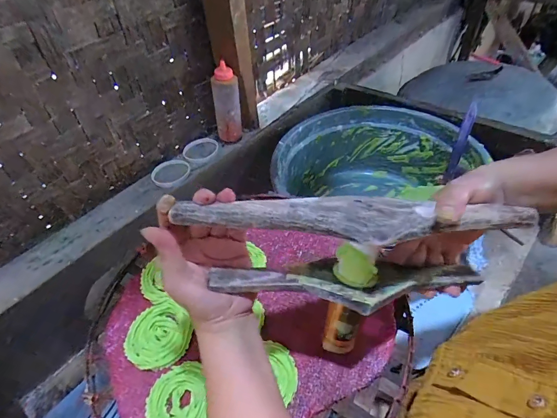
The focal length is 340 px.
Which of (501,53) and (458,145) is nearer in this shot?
(458,145)

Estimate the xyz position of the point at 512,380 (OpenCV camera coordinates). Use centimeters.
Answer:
(17.9, 13.1, 25.8)

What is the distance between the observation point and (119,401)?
35.9 cm

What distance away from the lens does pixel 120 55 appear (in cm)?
62.3

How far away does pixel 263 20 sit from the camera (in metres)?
0.88

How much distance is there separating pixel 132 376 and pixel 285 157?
1.611 ft

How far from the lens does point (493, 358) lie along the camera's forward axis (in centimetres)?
27.8

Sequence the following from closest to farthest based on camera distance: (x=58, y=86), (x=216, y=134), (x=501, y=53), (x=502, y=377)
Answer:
(x=502, y=377) < (x=58, y=86) < (x=216, y=134) < (x=501, y=53)

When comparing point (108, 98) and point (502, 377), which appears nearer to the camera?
point (502, 377)

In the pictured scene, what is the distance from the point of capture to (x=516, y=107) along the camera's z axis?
0.92m

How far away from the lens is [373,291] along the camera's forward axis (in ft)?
1.00

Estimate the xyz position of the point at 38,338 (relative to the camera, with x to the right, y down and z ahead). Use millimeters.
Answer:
(-392, 212, 549)

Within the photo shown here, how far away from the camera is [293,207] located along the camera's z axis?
28.1 cm

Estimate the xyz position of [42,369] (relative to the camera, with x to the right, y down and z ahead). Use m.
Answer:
(-0.384, 0.261, 0.547)

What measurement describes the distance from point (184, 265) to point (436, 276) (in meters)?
0.24

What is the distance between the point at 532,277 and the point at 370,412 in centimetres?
49.2

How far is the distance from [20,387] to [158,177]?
461mm

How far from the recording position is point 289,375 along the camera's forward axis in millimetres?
360

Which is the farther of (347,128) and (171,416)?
(347,128)

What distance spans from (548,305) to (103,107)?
72.3 cm

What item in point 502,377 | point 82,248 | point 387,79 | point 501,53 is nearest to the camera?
point 502,377

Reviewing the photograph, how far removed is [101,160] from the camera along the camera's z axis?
703 mm

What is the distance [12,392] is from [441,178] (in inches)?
33.45
